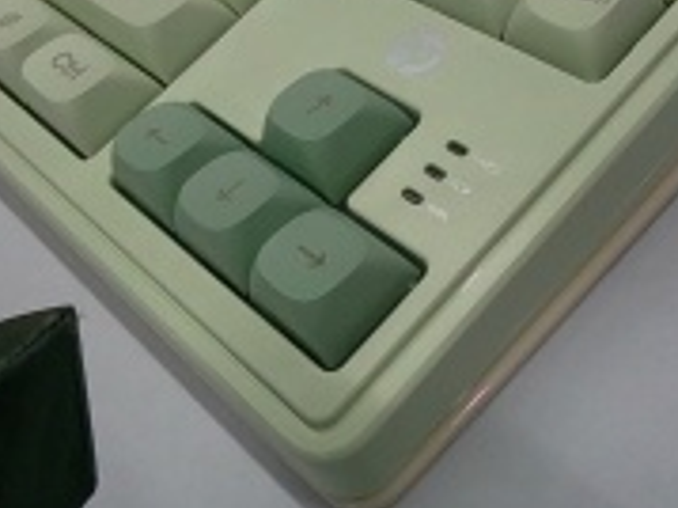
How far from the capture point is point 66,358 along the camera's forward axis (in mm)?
88

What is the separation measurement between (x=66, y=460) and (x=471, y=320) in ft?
0.170

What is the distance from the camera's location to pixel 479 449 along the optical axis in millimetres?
119

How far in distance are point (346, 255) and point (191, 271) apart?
0.088 ft

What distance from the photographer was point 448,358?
0.108m

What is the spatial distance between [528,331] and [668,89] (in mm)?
40

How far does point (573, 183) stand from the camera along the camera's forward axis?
0.367 feet

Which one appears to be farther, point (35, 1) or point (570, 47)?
point (35, 1)

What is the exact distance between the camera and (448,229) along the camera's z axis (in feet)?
0.373

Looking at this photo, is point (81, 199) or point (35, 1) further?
point (35, 1)

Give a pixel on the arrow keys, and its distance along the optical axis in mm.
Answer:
(263, 195), 119 mm

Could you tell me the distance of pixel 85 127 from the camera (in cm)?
14.6

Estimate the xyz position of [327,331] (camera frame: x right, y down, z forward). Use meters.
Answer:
(-0.001, 0.010, 0.108)

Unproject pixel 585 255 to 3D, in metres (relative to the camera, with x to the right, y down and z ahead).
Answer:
(0.037, 0.000, 0.122)

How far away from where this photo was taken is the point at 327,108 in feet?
0.407

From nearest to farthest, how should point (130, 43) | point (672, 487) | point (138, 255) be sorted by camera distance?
point (672, 487)
point (138, 255)
point (130, 43)

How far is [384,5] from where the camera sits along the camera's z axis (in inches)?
5.51
